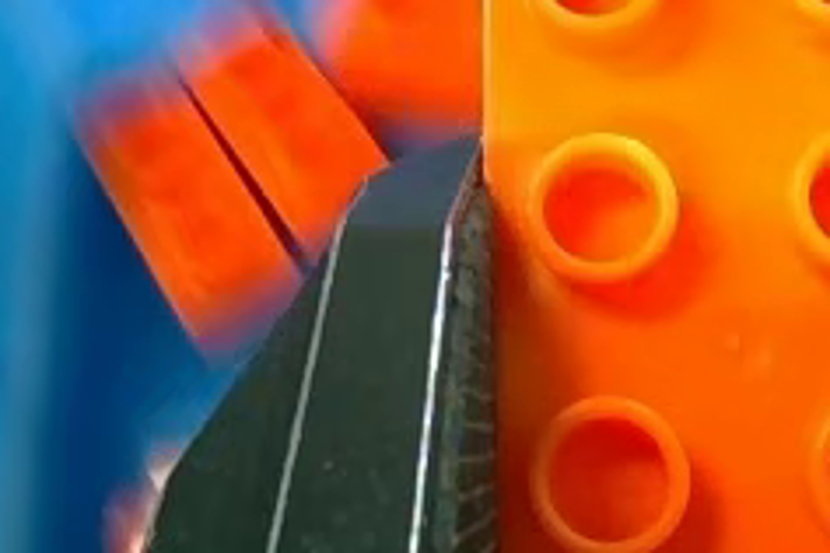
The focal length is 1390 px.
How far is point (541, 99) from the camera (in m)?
0.088
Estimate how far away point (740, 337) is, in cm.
8.3
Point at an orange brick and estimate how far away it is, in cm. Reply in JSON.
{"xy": [201, 225], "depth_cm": 16.5}
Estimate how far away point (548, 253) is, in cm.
8.4
